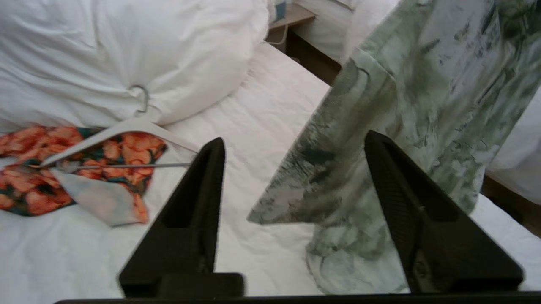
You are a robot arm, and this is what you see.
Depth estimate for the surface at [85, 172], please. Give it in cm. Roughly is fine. 69 cm
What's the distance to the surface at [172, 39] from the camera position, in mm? 749 mm
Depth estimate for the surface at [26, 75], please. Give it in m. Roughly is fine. 0.71 m
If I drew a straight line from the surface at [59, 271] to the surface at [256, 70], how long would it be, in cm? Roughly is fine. 84 cm
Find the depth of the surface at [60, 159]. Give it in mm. 709 mm
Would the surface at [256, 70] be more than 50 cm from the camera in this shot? Yes
